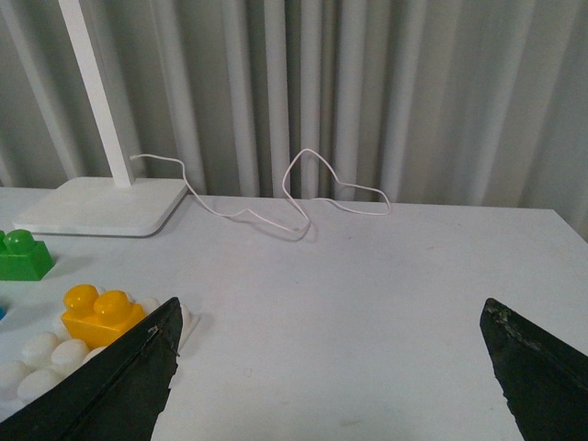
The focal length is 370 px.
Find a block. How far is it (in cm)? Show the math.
Position in the image: (25, 257)
Opposite edges: (27, 231), (27, 280)
Size in pixels = 280 − 231 = 49 px
Physical size ≈ 5.7 cm
Depth = focal length × physical size / size in pixels = 370 × 5.7 / 49 = 43.0 cm
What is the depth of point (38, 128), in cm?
63.5
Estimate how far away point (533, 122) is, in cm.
54.5
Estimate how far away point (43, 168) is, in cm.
68.1
